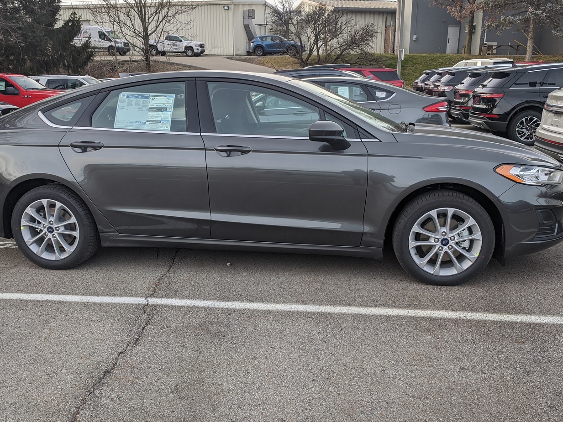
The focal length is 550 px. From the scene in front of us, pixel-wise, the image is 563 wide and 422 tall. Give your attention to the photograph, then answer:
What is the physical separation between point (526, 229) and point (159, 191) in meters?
2.88

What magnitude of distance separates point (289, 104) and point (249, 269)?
56.4 inches

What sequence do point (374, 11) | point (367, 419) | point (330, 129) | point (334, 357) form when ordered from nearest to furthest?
point (367, 419)
point (334, 357)
point (330, 129)
point (374, 11)

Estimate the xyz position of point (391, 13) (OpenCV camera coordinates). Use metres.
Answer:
(8.34, -15.03, 42.75)

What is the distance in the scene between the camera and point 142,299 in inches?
162

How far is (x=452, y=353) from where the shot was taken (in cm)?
332

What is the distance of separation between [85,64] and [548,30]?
2884 centimetres

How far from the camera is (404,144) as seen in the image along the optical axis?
4.26 m

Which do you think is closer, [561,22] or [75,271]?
[75,271]

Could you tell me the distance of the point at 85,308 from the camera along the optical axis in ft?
13.0

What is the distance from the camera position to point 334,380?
3.03 m

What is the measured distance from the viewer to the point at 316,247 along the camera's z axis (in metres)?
4.41

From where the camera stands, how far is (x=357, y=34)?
28.6 meters

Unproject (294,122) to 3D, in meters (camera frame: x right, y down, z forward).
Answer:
(0.10, -0.70, 4.39)

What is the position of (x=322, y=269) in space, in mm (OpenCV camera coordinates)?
(354, 504, 4733)

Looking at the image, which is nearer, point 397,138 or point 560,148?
point 397,138

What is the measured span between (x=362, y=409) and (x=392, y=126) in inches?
103

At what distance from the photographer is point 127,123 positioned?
4.56 m

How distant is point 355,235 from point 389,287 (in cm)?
50

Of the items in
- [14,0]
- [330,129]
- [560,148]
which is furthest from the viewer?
[14,0]

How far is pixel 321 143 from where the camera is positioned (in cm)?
426

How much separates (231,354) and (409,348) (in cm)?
110

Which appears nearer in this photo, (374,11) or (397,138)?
(397,138)
